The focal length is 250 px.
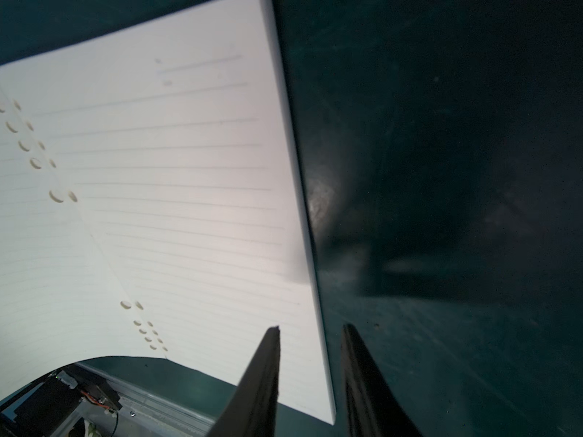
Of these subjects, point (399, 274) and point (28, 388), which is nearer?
point (399, 274)

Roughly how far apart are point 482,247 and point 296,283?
73 millimetres

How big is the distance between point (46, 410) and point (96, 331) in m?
0.30

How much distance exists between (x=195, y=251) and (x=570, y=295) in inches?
5.80

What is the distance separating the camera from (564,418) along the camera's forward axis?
92 mm

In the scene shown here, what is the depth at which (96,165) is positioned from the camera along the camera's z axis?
0.423 ft

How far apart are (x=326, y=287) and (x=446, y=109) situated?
76 mm

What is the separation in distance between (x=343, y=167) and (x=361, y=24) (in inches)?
1.42

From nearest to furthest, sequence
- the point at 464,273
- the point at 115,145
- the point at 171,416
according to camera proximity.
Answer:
1. the point at 464,273
2. the point at 115,145
3. the point at 171,416

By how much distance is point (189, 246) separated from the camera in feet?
0.43

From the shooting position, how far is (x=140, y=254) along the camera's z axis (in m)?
0.15

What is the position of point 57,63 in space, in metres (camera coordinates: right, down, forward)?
(-0.098, -0.061, 0.107)

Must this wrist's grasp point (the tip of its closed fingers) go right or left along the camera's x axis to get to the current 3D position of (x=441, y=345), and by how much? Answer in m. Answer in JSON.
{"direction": "right", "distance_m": 0.055}

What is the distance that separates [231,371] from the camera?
188mm

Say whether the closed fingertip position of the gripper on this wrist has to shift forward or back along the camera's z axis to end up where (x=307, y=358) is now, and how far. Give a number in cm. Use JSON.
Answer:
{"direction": "forward", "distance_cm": 4.3}

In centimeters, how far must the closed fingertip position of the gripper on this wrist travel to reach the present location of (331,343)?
3.5

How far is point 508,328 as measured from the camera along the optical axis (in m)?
0.08

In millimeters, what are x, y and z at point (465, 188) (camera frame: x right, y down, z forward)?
(50, -8, 68)

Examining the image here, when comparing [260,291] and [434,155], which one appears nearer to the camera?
[434,155]

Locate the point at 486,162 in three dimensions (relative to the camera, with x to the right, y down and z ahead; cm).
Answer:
(5.3, -1.4, 6.3)

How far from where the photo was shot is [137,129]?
0.11 metres

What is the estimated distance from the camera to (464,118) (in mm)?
60

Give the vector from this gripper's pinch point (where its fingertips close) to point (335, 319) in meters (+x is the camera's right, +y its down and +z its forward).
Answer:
(0.015, -0.003, 0.019)

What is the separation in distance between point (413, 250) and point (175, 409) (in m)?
0.36

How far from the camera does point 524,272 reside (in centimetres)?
7.2

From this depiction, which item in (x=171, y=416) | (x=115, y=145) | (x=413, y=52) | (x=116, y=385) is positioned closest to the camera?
(x=413, y=52)

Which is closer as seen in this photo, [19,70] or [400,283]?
[400,283]
